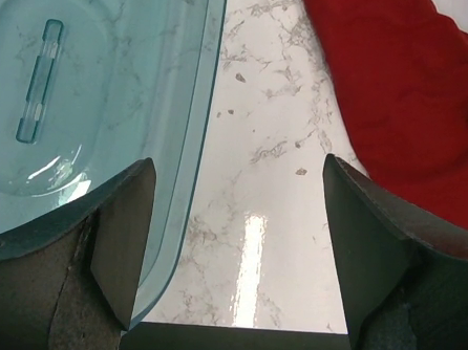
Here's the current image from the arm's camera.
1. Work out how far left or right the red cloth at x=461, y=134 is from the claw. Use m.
0.218m to the right, more or less.
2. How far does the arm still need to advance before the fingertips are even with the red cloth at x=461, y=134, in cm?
16.2cm from the fingertips.
